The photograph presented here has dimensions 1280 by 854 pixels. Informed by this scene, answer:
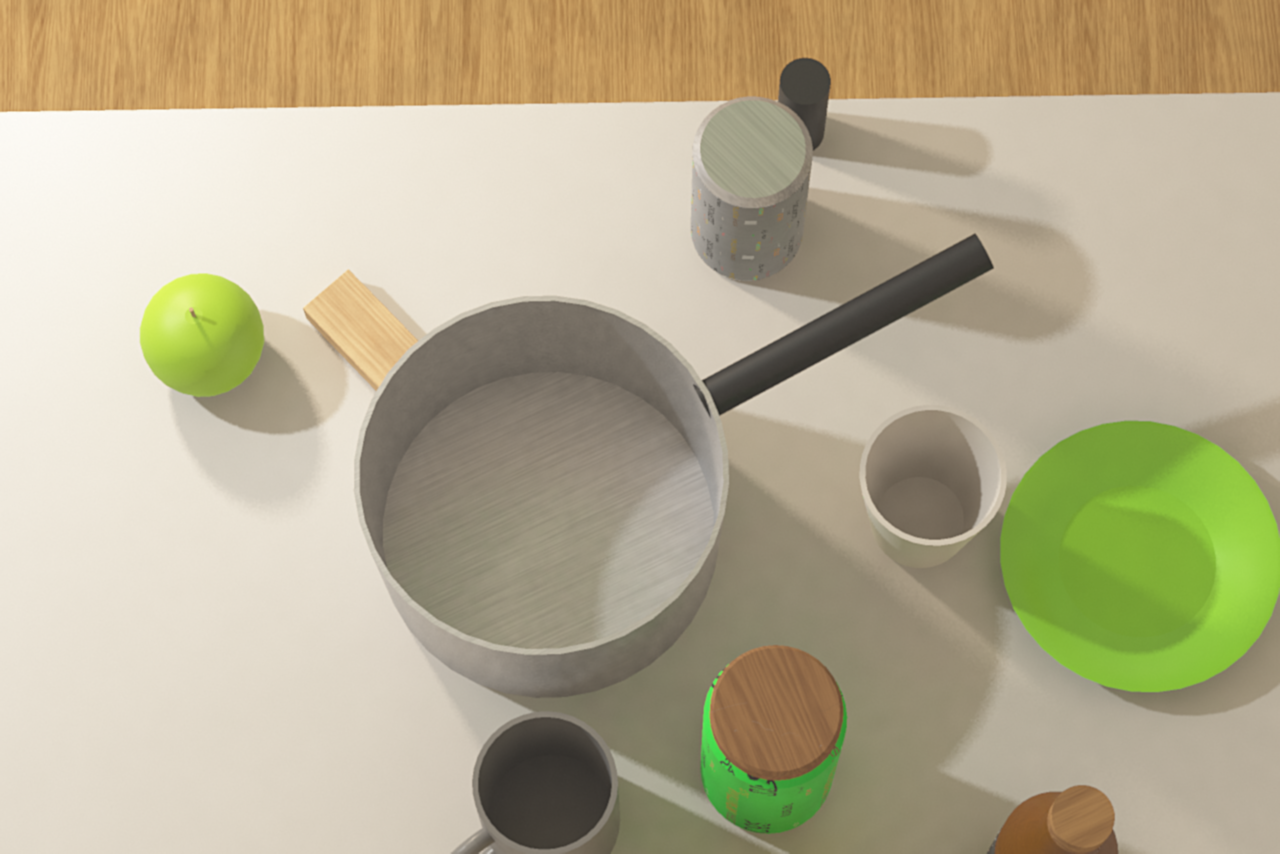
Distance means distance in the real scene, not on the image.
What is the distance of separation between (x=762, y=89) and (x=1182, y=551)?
0.89m

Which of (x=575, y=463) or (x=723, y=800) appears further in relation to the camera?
(x=575, y=463)

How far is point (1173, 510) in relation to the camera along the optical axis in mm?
1722

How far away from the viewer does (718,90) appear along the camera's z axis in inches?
98.79

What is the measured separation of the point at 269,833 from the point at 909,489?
1.336ft

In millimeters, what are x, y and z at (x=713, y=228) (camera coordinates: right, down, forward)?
(41, -112, 1707)

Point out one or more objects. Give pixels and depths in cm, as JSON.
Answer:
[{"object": "cylinder", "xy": [807, 94], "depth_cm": 172.7}, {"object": "plate", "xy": [1141, 556], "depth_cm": 171.4}]

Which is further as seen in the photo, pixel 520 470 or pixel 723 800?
pixel 520 470

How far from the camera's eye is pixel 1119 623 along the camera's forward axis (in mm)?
1702

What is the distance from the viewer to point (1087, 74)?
2.51 m

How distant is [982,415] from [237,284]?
432mm

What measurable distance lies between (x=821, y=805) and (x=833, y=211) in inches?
13.96

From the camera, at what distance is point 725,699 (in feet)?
5.04

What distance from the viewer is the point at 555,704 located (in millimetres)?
1694

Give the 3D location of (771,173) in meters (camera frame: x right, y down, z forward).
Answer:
(0.072, -0.138, 1.659)

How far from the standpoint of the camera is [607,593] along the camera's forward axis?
1709 millimetres

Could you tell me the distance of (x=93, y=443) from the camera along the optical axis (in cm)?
174.2
